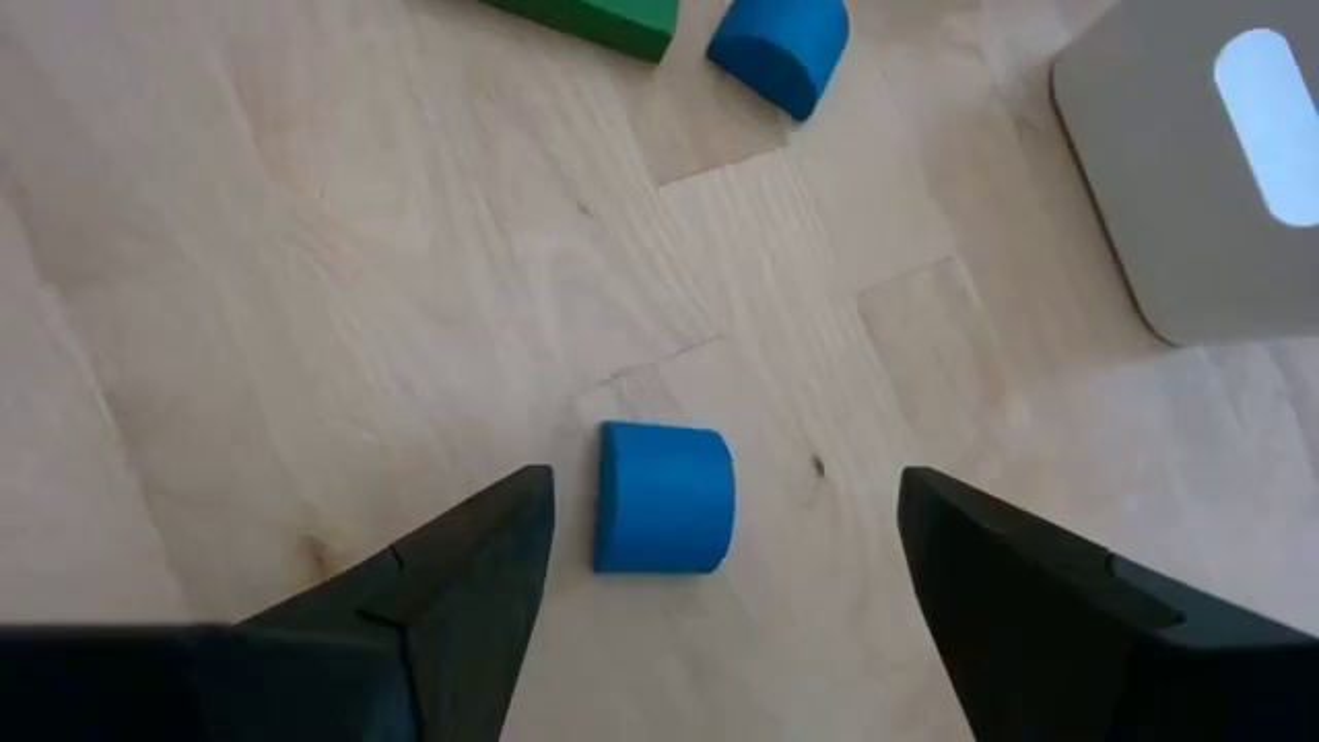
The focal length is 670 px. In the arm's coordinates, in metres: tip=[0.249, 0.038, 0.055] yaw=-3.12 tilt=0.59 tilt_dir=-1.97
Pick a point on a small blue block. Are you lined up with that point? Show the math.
Small blue block: at (664, 497)
Spot straight below the gripper: (656, 487)
Gap right in the picture ≈ 0.002 m
Gap up in the picture ≈ -0.003 m
Picture right, in the arm's axes = (cos(yaw), sin(yaw)) = (cos(-3.12), sin(-3.12)) = (-1.000, -0.022)
Picture up, in the arm's axes = (-sin(yaw), cos(yaw)) = (0.022, -1.000)
Move = gap right × picture right + gap up × picture up = 0.002 × (-1.000, -0.022) + (-0.003) × (0.022, -1.000) = (-0.002, 0.003) m
Target = tip + move = (0.249, 0.038) + (-0.002, 0.003) = (0.247, 0.041) m
Length of the move = √((-0.002)² + 0.003²) = 0.004 m
Lined up (within 0.02 m)? 0.004 < 0.02, so yes
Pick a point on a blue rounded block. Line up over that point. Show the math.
Blue rounded block: at (778, 48)
Spot straight below the gripper: (656, 487)
Gap right in the picture ≈ 0.036 m
Gap up in the picture ≈ 0.121 m
Picture right, in the arm's axes = (cos(yaw), sin(yaw)) = (cos(-3.12), sin(-3.12)) = (-1.000, -0.022)
Picture up, in the arm's axes = (-sin(yaw), cos(yaw)) = (0.022, -1.000)
Move = gap right × picture right + gap up × picture up = 0.036 × (-1.000, -0.022) + 0.121 × (0.022, -1.000) = (-0.033, -0.122) m
Target = tip + move = (0.249, 0.038) + (-0.033, -0.122) = (0.216, -0.084) m
Length of the move = √((-0.033)² + (-0.122)²) = 0.126 m
Lined up before the move (within 0.02 m)? 0.126 ≥ 0.02, so no
